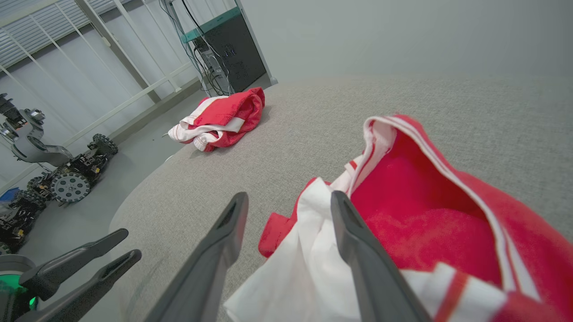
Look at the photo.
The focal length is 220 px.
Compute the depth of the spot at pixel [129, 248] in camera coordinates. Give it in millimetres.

Approx. 282 millimetres.

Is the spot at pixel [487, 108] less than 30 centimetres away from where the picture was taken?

Yep.

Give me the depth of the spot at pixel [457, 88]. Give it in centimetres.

Approx. 24.2 centimetres.

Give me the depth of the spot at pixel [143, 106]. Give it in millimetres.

Approx. 2185 millimetres.

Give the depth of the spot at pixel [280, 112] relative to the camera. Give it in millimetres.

Approx. 367 millimetres.

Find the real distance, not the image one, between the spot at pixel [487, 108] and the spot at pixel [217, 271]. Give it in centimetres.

Approx. 26.3 centimetres.

